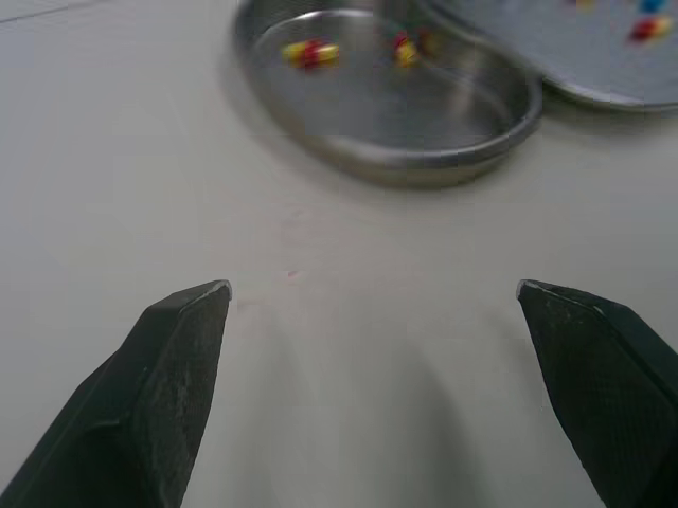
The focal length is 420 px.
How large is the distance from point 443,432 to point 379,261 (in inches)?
2.40

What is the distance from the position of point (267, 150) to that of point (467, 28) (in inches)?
4.84

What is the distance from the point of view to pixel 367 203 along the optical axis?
16.9 centimetres

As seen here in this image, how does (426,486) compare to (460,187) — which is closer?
(426,486)

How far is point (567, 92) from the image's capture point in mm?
188

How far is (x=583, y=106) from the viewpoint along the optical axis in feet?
0.690

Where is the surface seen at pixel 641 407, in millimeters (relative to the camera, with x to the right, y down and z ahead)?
(45, 23, 62)

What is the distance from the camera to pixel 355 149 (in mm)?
155

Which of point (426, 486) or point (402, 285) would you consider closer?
point (426, 486)

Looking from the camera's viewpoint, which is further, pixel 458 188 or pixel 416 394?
pixel 458 188

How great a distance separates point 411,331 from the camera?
138mm

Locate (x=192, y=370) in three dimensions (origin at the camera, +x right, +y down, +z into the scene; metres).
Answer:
(-0.027, 0.021, 0.075)

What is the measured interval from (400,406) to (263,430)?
41mm

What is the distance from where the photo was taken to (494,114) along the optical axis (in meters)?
0.197

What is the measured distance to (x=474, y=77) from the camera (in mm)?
209

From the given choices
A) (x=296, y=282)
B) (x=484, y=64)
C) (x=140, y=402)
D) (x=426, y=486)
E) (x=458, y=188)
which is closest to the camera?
(x=140, y=402)

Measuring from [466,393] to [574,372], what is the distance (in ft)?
0.170

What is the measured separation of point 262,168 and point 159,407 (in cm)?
13.1

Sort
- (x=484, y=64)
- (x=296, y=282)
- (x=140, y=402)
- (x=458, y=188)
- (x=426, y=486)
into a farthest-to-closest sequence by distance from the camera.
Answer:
(x=484, y=64)
(x=458, y=188)
(x=296, y=282)
(x=426, y=486)
(x=140, y=402)

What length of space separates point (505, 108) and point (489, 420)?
14.4cm

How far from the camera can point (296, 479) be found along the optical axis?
11.1 centimetres

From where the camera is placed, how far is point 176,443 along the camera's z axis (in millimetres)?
67

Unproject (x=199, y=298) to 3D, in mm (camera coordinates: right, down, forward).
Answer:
(-28, 9, 81)
